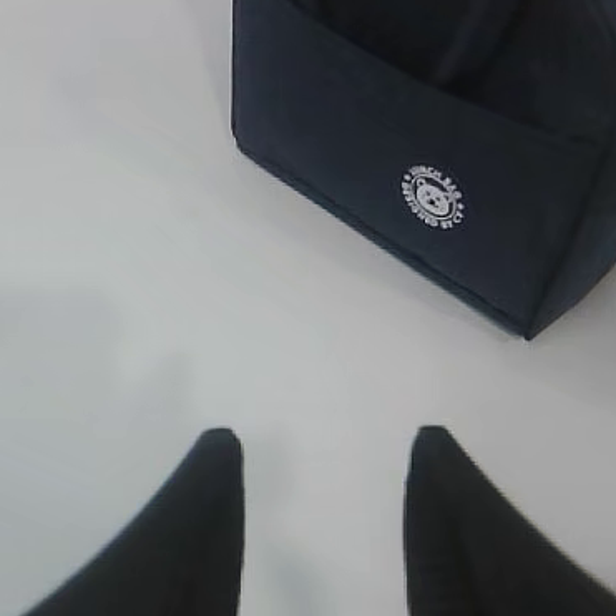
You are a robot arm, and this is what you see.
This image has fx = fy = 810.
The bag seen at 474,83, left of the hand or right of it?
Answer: I'm going with right.
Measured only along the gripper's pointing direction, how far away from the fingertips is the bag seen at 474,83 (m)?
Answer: Looks like 0.232 m.
